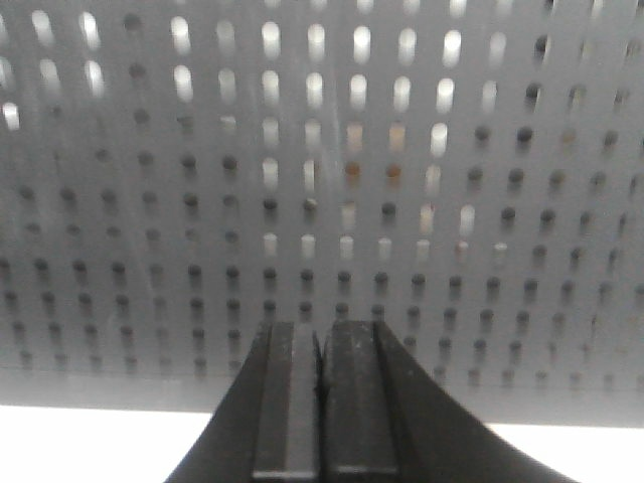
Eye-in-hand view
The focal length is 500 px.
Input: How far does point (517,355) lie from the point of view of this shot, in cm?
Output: Estimated at 22 centimeters.
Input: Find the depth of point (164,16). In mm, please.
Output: Close to 172 millimeters.
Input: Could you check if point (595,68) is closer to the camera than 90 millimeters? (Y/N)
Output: N
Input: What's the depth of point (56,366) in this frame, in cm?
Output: Approximately 23 centimeters.
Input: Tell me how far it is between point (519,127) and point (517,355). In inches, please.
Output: Looks like 4 inches.
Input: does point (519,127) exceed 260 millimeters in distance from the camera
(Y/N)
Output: N
